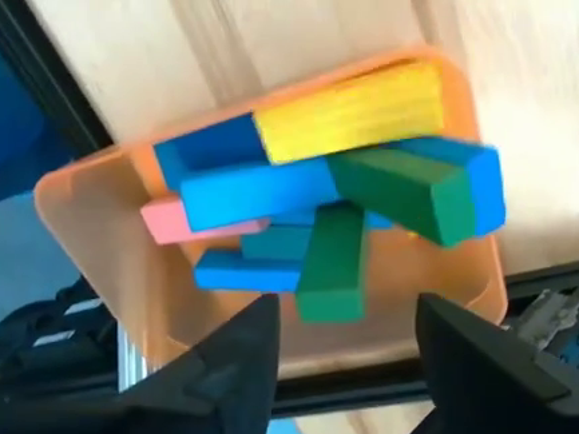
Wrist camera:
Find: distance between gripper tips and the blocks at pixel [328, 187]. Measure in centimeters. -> Roughly 9.3 centimeters.
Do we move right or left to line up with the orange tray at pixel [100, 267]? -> From what I can see, left.
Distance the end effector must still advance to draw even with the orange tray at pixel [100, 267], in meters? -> Close to 0.100 meters.
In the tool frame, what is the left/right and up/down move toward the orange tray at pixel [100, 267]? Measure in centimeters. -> Move the gripper 11.5 centimeters to the left and 3.2 centimeters down.
